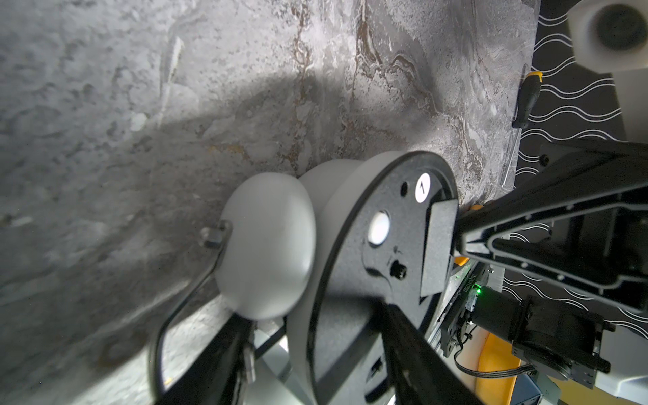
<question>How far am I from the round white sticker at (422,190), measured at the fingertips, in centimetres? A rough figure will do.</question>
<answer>Approx. 7 centimetres.</answer>
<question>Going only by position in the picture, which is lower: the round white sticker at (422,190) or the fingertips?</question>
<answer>The fingertips.</answer>
